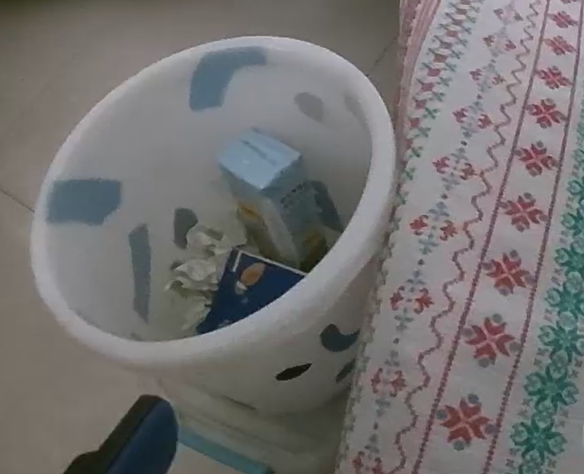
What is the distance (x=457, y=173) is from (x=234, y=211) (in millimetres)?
204

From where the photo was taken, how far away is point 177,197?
33.8 centimetres

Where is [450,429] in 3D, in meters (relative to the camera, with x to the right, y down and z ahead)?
(0.047, 0.059, 0.136)

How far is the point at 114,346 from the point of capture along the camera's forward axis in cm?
18.3

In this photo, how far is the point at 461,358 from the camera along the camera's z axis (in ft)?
0.484

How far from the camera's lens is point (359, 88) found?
222 mm

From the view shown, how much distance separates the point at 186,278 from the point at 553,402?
0.841 ft

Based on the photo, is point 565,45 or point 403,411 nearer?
point 403,411

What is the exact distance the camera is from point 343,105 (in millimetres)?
246

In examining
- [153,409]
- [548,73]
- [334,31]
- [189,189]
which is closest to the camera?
[153,409]

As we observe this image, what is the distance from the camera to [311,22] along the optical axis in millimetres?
757

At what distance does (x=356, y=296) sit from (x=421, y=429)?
70 mm

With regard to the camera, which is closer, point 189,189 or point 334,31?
point 189,189

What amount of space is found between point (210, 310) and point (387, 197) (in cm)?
18.7

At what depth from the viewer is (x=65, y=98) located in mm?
789

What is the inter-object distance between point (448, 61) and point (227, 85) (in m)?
0.132

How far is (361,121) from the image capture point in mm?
229

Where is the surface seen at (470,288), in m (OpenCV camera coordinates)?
(0.061, 0.018, 0.160)

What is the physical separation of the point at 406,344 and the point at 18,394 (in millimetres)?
552

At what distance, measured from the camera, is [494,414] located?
0.447ft

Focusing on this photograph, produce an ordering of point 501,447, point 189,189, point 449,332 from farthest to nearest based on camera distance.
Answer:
1. point 189,189
2. point 449,332
3. point 501,447

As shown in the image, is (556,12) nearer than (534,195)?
No

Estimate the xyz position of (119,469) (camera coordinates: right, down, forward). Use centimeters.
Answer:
(-3.3, 4.1, 8.0)
